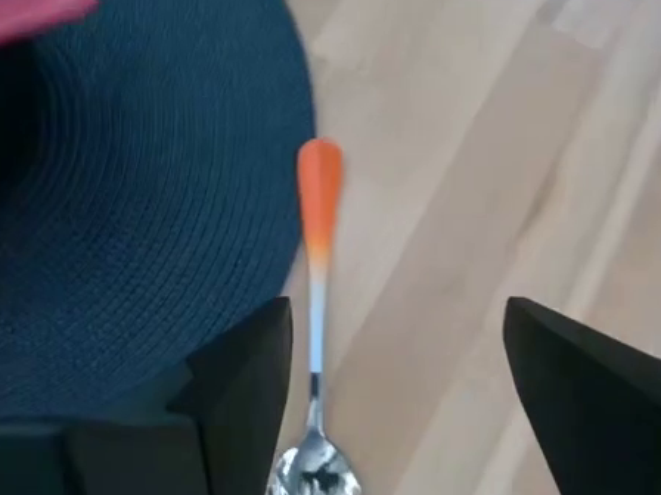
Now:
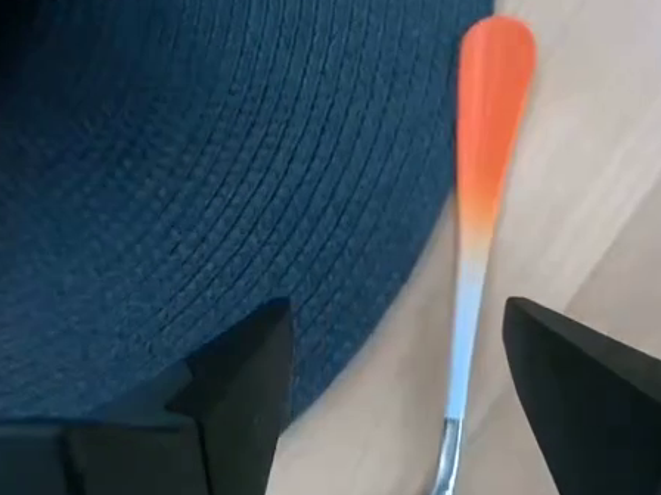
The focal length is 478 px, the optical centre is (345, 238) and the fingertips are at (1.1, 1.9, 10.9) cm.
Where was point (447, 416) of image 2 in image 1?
[312, 371]
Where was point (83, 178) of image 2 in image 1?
[69, 252]
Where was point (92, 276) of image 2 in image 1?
[77, 314]
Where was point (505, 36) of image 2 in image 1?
[322, 149]
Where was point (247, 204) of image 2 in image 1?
[178, 258]
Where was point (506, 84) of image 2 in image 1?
[326, 175]
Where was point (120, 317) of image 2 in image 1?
[99, 338]
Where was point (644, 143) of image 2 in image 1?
[407, 203]
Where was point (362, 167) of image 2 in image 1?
[247, 229]
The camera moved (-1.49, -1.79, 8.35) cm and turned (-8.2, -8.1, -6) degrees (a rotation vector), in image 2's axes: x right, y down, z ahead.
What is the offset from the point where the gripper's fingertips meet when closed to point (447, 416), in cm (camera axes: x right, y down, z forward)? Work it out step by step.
Match in image 1: (312, 371)
Lens distortion: small
Without the rotation = (312, 371) rotated by (8.2, 8.1, 6) degrees = (370, 299)
Disparity in y = 299 - 416 = -117 px
Pixels from centre = 299 - 238 = 61 px
Depth = (focal length * move down - pixels from centre * move ahead) / disparity = (478 * (-1.79) - 61 * 8.35) / (-117) = (-855.62 - 509.35) / (-117) = -1364.97 / (-117) = 11.7 cm
Right of the camera = (x - centre x) * depth / focal length = (447 - 345) * 11.7 / 478 = 2.5 cm
Down from the camera = (y - centre y) * depth / focal length = (416 - 238) * 11.7 / 478 = 4.4 cm
Offset = (right, down, depth) - fingertips = (2.5, 4.4, 11.7) - (1.1, 1.9, 10.9) = (1.4, 2.5, 0.8) cm
Between the fingers? no
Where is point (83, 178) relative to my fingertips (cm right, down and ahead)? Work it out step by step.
Match in image 1: (69, 252)
Lens distortion: small
Without the rotation = (69, 252) rotated by (8.2, 8.1, 6) degrees = (154, 161)
Disparity in x = 154 - 83 = 71 px
Pixels from centre = 154 - 345 = -191 px
Depth = (focal length * move right - pixels from centre * move ahead) / disparity = (478 * (-1.49) - (-191) * 8.35) / 71 = (-712.22 - (-1594.85)) / 71 = 882.63 / 71 = 12.4 cm
Right of the camera = (x - centre x) * depth / focal length = (83 - 345) * 12.4 / 478 = -6.8 cm
Down from the camera = (y - centre y) * depth / focal length = (178 - 238) * 12.4 / 478 = -1.6 cm
Offset = (right, down, depth) - fingertips = (-6.8, -1.6, 12.4) - (1.1, 1.9, 10.9) = (-7.9, -3.5, 1.5) cm
Between the fingers? no
